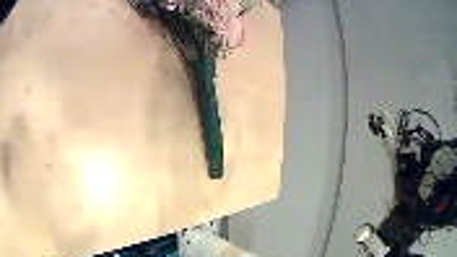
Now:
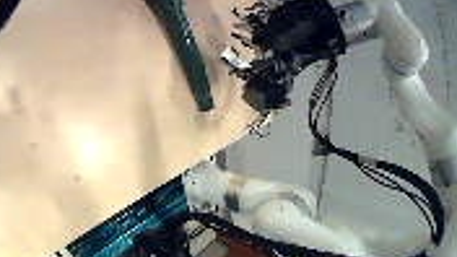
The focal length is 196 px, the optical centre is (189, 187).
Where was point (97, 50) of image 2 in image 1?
[130, 99]
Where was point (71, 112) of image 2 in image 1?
[92, 148]
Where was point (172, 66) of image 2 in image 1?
[193, 129]
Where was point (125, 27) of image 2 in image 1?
[160, 84]
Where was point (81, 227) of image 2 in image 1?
[69, 254]
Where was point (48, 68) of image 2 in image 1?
[83, 101]
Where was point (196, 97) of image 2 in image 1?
[208, 163]
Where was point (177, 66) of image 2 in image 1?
[198, 130]
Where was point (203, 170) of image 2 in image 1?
[201, 233]
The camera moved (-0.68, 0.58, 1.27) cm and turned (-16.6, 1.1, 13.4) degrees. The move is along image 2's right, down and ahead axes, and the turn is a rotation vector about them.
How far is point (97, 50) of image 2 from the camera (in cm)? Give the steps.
Same point in image 1: (130, 99)
Lens distortion: too large to triangulate
Depth by eye ≈ 25.7 cm
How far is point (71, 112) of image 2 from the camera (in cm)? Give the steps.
Same point in image 1: (92, 148)
Lens distortion: too large to triangulate
Depth by eye ≈ 26.3 cm
